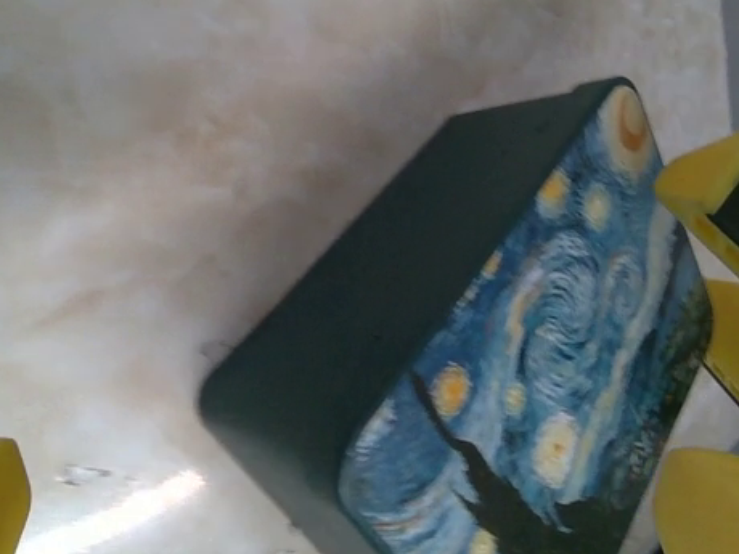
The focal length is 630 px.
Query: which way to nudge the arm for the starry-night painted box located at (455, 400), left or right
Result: Right
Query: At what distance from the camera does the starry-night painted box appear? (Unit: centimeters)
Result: 16.0 cm
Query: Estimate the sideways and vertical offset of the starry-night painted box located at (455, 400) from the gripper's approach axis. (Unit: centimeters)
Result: 2.9 cm right and 3.3 cm down
